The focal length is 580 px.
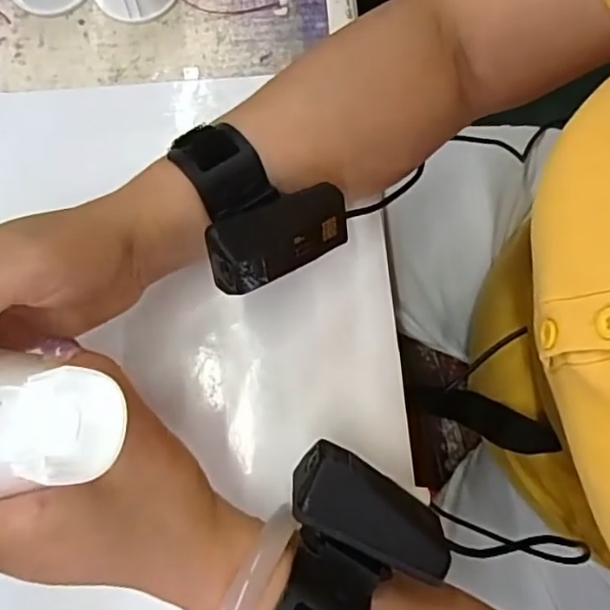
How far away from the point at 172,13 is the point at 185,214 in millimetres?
188

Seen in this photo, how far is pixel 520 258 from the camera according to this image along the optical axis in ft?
1.412

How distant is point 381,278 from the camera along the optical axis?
33.5 cm

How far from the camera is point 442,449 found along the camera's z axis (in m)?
0.588

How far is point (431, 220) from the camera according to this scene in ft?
1.586

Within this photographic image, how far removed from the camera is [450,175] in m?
0.463

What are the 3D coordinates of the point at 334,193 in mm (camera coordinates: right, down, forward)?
(14, -56, 283)

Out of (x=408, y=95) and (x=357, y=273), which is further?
(x=357, y=273)

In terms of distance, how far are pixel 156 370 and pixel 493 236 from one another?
300mm

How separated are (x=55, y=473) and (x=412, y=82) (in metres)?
0.240

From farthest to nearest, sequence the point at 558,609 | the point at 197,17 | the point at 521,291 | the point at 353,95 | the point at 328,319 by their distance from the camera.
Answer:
the point at 558,609 > the point at 521,291 > the point at 197,17 > the point at 328,319 > the point at 353,95

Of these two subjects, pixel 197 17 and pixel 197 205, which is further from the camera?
pixel 197 17

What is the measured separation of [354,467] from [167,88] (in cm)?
25.6

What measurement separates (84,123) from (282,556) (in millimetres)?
274

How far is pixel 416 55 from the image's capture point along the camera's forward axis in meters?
0.291

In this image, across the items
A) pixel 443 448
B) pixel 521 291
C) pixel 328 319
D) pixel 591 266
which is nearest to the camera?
pixel 591 266

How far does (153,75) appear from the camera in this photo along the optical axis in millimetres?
361

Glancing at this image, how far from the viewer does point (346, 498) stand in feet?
0.829

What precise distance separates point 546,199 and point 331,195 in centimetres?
9.6

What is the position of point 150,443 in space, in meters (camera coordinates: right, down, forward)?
(-0.062, 0.054, 0.236)

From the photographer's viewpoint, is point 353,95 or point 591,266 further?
point 353,95

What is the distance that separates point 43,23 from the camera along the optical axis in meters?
0.365

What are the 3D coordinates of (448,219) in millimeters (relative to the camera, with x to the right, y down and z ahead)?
(115, -73, 482)
